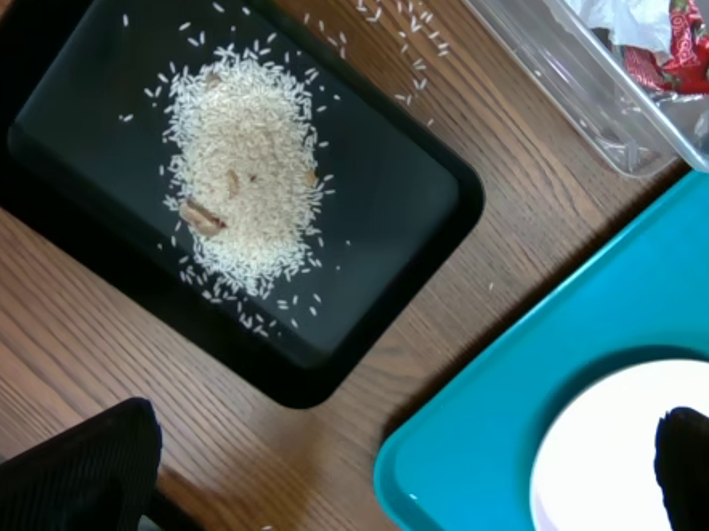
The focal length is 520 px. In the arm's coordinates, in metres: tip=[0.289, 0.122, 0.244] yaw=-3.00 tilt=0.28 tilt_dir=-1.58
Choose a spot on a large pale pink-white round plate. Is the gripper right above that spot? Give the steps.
Large pale pink-white round plate: at (595, 493)
Spot straight below the gripper: (394, 227)
Gap right in the image ≈ 0.144 m
Gap up in the image ≈ -0.187 m
Image right, in the arm's axes = (cos(yaw), sin(yaw)) = (cos(-3.00), sin(-3.00)) = (-0.990, -0.141)
Image up, in the arm's axes = (-sin(yaw), cos(yaw)) = (0.141, -0.990)
Move = gap right × image right + gap up × image up = 0.144 × (-0.990, -0.141) + (-0.187) × (0.141, -0.990) = (-0.169, 0.165) m
Goal = tip + move = (0.289, 0.122) + (-0.169, 0.165) = (0.120, 0.287) m
Length of the move = √((-0.169)² + 0.165²) = 0.236 m
Lined up (within 0.02 m)? 0.236 ≥ 0.02, so no
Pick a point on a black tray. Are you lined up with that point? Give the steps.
Black tray: at (36, 140)
Spot straight below the gripper: (394, 227)
Gap right in the image ≈ -0.226 m
Gap up in the image ≈ 0.053 m
Image right, in the arm's axes = (cos(yaw), sin(yaw)) = (cos(-3.00), sin(-3.00)) = (-0.990, -0.141)
Image up, in the arm's axes = (-sin(yaw), cos(yaw)) = (0.141, -0.990)
Move = gap right × image right + gap up × image up = -0.226 × (-0.990, -0.141) + 0.053 × (0.141, -0.990) = (0.231, -0.021) m
Goal = tip + move = (0.289, 0.122) + (0.231, -0.021) = (0.520, 0.101) m
Length of the move = √(0.231² + (-0.021)²) = 0.232 m
Lined up (within 0.02 m)? 0.232 ≥ 0.02, so no
